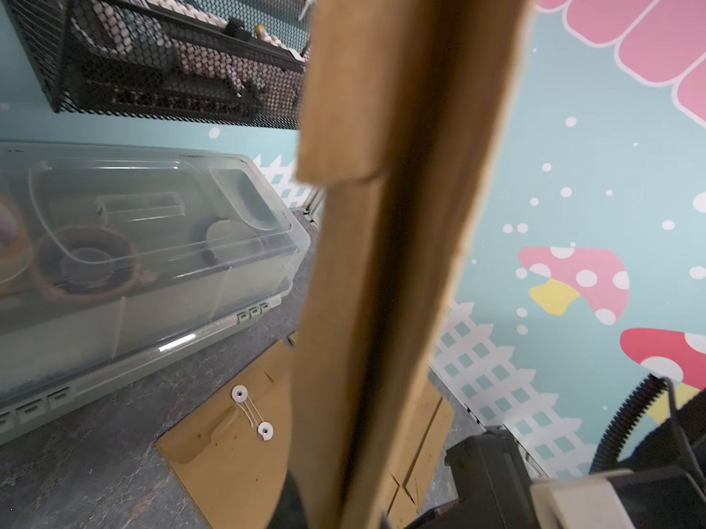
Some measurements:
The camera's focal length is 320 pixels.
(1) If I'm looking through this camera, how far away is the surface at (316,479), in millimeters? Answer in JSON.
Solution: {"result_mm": 66}
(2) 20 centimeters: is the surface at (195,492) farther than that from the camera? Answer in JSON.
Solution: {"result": true}
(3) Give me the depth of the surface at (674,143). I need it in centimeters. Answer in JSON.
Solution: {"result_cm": 55.6}
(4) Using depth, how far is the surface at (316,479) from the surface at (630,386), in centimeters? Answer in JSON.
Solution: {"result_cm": 82.7}
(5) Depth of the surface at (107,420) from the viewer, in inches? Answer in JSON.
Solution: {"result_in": 14.6}
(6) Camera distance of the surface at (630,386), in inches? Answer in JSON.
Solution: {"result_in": 26.4}
